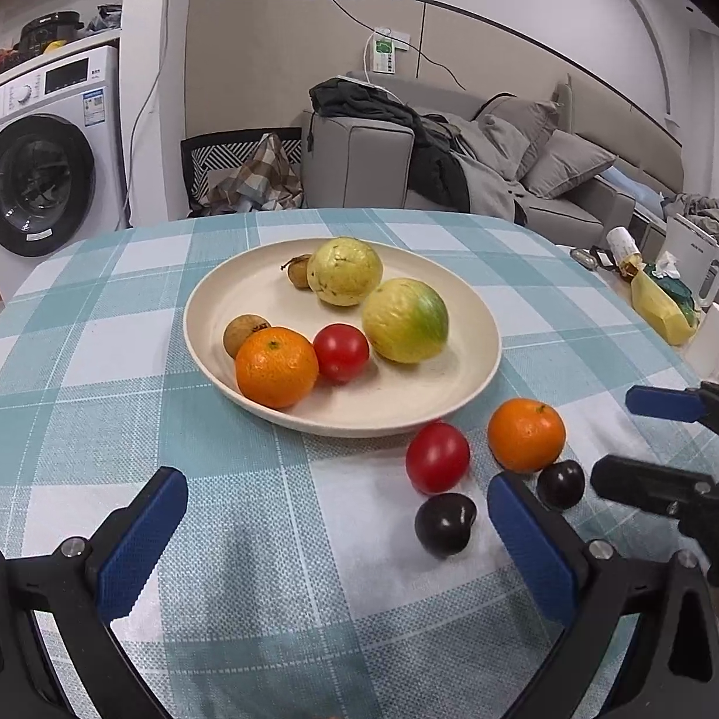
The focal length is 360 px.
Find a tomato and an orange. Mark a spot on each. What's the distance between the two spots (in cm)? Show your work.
Tomato: pixel (341, 347), depth ≈ 18.3 cm
Orange: pixel (276, 363), depth ≈ 16.2 cm
Difference in the image plane ≈ 3.1 cm
Depth difference = 18.3 - 16.2 = 2.1 cm
Distance = √(difference in the image plane² + depth difference²) = √(3.1² + 2.1²) = 3.7 cm
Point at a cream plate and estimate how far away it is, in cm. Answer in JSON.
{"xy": [393, 397], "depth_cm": 19.4}
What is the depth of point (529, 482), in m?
0.159
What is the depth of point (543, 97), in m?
1.280
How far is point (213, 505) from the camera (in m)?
0.143
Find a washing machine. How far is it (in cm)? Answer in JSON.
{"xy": [68, 162], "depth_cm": 69.9}
